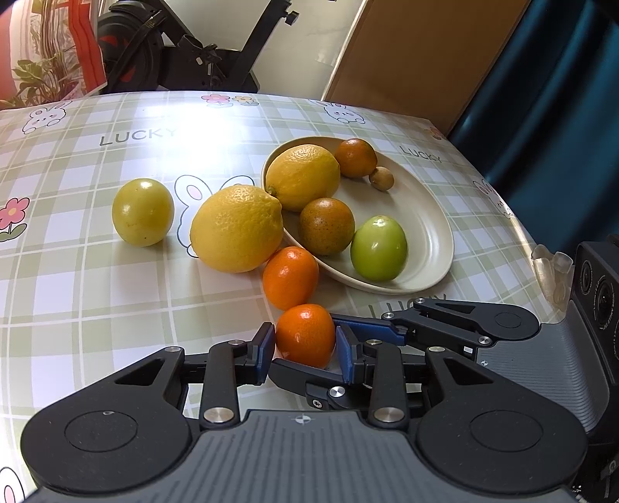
Question: Not the pixel distance, the real one: how far is the yellow-green fruit at (142,212) from the worktop at (77,271)? Roughly is fine.
Answer: approx. 69 mm

Question: How far does the cream plate at (426,217) sit from the small orange fruit at (306,335)? Roughly is fine.
Answer: approx. 215 mm

Question: How far would I have to move to get from the surface at (301,386) to the large lemon at (236,228) in a straight line? Roughly is fine.
Answer: approx. 92 mm

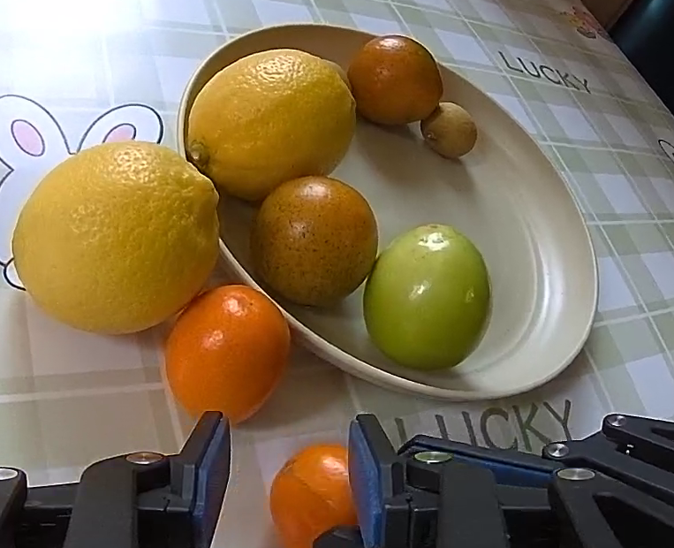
Question: Not the pixel distance, the real one: how far is the surface at (34,64) from the surface at (584,256)? Roughly is fine.
Answer: approx. 259 mm

Question: How far does the surface at (557,230) sit from the lemon at (114,238)? Roughly is fine.
Answer: approx. 219 mm

Question: How far would I have to move to get from the surface at (482,185) to the cream plate at (564,242) in a straight line? Roughly is fine.
Answer: approx. 51 mm

